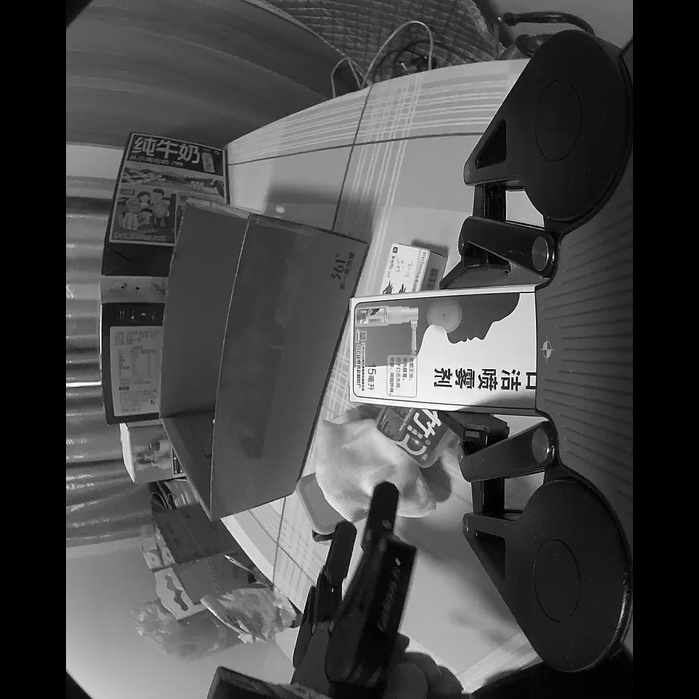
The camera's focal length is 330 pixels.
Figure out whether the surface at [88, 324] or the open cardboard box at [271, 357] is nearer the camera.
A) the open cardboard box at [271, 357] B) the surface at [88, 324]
A) the open cardboard box at [271, 357]
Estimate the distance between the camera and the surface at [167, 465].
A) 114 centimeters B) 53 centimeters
B) 53 centimeters
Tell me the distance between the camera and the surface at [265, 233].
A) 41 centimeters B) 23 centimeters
B) 23 centimeters
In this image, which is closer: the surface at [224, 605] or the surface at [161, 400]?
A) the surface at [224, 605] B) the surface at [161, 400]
B) the surface at [161, 400]
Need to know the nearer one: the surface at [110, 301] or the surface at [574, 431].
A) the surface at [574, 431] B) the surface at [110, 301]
A) the surface at [574, 431]
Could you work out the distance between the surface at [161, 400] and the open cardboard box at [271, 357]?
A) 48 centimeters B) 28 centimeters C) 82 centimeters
B) 28 centimeters
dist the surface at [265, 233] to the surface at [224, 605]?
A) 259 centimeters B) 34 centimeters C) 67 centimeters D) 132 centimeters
D) 132 centimeters
